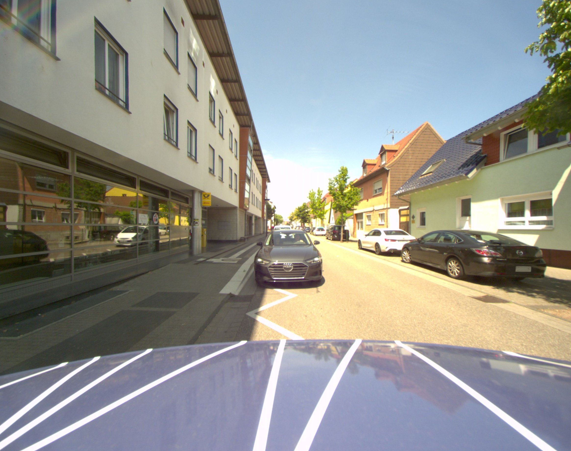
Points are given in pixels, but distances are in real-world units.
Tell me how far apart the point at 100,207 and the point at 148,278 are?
7.59ft

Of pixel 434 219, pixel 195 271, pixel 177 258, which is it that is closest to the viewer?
pixel 195 271

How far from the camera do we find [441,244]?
737 cm

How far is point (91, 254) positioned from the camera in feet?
18.1

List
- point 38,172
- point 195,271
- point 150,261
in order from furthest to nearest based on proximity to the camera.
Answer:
point 150,261 > point 195,271 > point 38,172

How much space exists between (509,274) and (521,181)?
6501mm

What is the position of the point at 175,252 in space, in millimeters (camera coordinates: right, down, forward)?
(-5281, 1299, 10685)

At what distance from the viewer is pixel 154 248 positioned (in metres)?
10.3

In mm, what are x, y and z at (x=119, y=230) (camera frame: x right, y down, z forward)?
(-4940, 141, 6586)

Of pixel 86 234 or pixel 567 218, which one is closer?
pixel 86 234

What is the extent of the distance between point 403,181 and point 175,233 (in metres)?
19.2

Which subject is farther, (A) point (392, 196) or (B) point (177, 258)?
(A) point (392, 196)

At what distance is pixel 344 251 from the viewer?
14.7m

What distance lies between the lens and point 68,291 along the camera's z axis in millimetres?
4851

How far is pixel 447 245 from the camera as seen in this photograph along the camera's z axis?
744 centimetres

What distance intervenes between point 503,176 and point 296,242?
10000mm

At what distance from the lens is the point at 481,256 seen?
18.9 ft

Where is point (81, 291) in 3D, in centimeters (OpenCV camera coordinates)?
(-460, 148, 496)

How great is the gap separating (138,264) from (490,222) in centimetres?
1513

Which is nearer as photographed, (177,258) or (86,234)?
(86,234)

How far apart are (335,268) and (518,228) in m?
8.22

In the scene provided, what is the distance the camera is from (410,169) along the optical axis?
20386 mm

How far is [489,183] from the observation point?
35.1 feet
